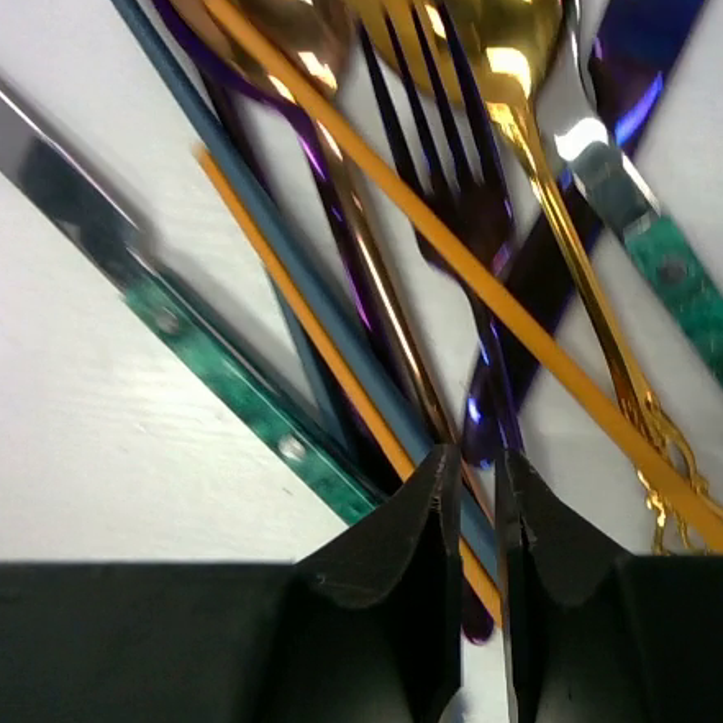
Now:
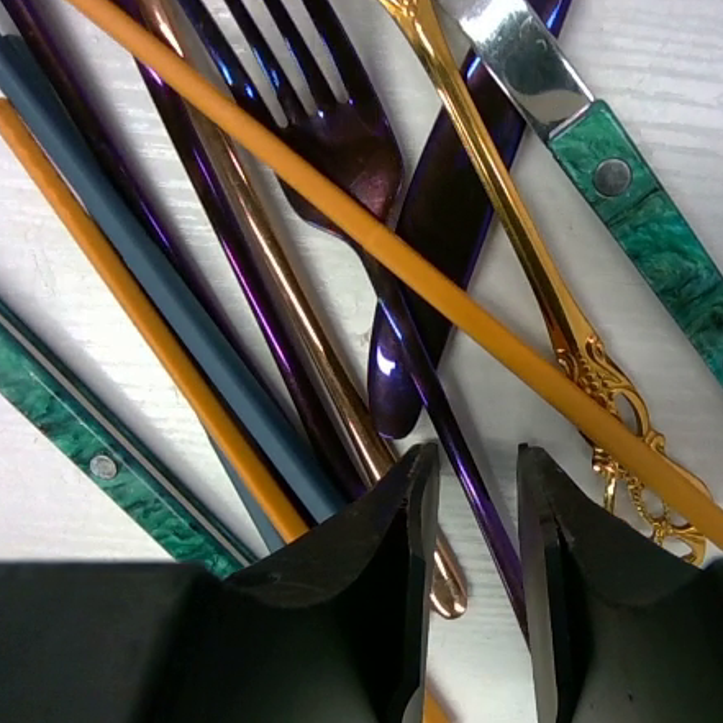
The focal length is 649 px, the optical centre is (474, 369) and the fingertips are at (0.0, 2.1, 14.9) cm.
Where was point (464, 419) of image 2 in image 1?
[539, 460]
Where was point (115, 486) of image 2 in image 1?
[302, 465]
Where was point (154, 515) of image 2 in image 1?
[336, 491]
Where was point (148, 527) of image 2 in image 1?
[330, 501]
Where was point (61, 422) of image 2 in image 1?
[257, 411]
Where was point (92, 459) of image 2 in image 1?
[284, 442]
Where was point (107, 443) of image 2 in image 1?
[296, 428]
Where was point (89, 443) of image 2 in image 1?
[280, 428]
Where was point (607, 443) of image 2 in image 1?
[656, 482]
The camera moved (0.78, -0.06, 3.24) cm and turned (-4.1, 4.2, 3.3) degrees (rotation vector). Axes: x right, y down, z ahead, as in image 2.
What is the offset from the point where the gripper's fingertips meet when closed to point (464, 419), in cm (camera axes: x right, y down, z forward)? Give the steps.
Same point in image 1: (539, 460)
Lens distortion: small
With the camera's turn undone = (539, 460) rotated by (4.1, -4.2, -3.3) degrees = (495, 410)
Shift in x = 495 - 464 = 31 px
Pixels from centre = 495 - 474 = 21 px
Depth = (focal length * move right - pixels from centre * move ahead) / shift = (649 * 0.78 - 21 * 3.24) / 31 = (506.22 - 68.04) / 31 = 438.18 / 31 = 14.1 cm
Right of the camera = (x - centre x) * depth / focal length = (464 - 474) * 14.1 / 649 = -0.2 cm
Down from the camera = (y - centre y) * depth / focal length = (419 - 369) * 14.1 / 649 = 1.1 cm
Offset = (right, down, depth) - fingertips = (-0.2, 1.1, 14.1) - (0.0, 2.1, 14.9) = (-0.2, -1.0, -0.8) cm
Would the fingertips close on that exact spot? maybe
